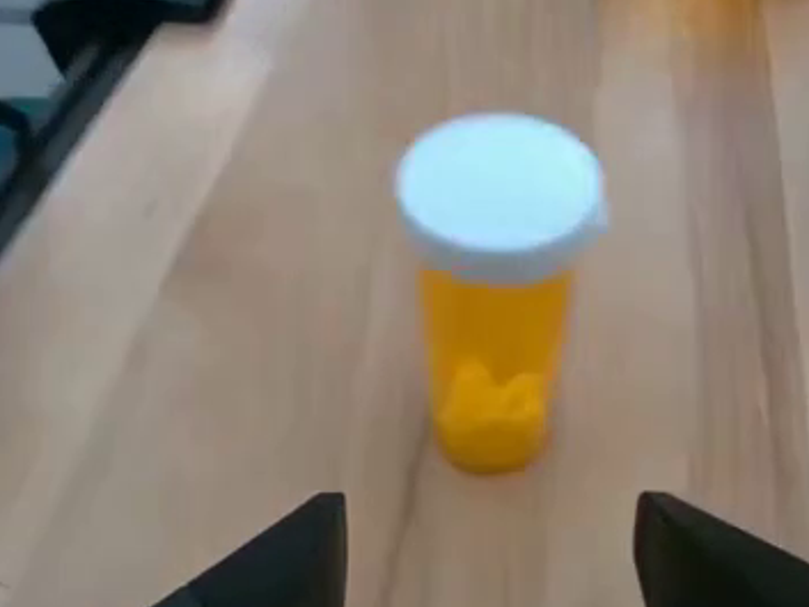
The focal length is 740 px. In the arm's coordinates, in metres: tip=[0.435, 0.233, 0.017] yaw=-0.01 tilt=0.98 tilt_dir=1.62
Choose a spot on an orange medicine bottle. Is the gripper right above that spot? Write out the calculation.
Orange medicine bottle: pixel (498, 179)
Going straight down, the gripper lands at: (491, 578)
Offset right in the picture ~ 0.003 m
Offset up in the picture ~ 0.029 m
Picture right, in the arm's axes = (cos(yaw), sin(yaw)) = (cos(-0.01), sin(-0.01)) = (1.000, -0.010)
Picture up, in the arm's axes = (-sin(yaw), cos(yaw)) = (0.010, 1.000)
Move = offset right * picture right + offset up * picture up = 0.003 * (1.000, -0.010) + 0.029 * (0.010, 1.000) = (0.003, 0.029) m
Target = tip + move = (0.435, 0.233) + (0.003, 0.029) = (0.438, 0.262) m
Length of the move = sqrt(0.003**2 + 0.029**2) = 0.029 m
Lined up (within 0.02 m)? 0.029 >= 0.02, so no
